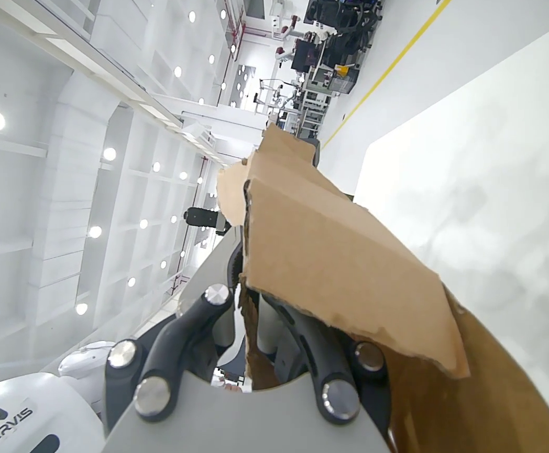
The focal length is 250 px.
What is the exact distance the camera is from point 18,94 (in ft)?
9.49

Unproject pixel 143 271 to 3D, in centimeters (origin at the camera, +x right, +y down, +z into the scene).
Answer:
(-300.2, 99.5, 551.3)

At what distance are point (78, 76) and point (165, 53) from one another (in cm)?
168.1

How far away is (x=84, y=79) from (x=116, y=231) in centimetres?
259.9

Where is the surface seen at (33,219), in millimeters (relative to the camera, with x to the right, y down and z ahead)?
(-3694, -112, 3430)

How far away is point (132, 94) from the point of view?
3800mm

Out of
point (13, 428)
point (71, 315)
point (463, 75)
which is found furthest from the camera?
point (71, 315)

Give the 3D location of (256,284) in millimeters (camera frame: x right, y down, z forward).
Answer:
(-5, 16, 70)

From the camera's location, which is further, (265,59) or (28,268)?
(265,59)

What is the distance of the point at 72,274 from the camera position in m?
3.92

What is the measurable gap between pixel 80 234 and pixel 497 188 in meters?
5.14

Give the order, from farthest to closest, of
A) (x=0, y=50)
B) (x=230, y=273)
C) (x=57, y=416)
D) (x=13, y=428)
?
(x=0, y=50) → (x=57, y=416) → (x=13, y=428) → (x=230, y=273)

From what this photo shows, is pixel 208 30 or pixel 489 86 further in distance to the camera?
pixel 208 30

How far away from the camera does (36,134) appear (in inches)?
127.40

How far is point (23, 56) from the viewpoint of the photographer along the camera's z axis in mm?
2805

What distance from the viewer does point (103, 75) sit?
339.7 cm

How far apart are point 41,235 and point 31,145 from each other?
1.34 metres

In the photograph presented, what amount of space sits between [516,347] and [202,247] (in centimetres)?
686.5

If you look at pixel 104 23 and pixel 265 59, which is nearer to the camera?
pixel 104 23

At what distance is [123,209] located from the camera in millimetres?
4581

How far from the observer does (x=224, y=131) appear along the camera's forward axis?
467.2 cm

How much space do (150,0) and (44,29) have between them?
80.62 inches

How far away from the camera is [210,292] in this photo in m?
0.08
